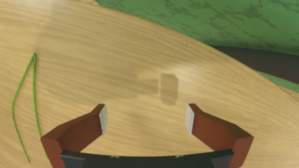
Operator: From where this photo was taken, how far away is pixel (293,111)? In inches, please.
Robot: 8.1 inches
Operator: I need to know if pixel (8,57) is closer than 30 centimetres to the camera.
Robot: yes
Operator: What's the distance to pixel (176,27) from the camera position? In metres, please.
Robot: 0.906 metres
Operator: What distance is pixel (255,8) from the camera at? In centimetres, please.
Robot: 25.8 centimetres
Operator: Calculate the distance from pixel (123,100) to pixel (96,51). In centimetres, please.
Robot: 6.3 centimetres
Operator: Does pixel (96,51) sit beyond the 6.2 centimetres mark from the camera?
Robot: yes
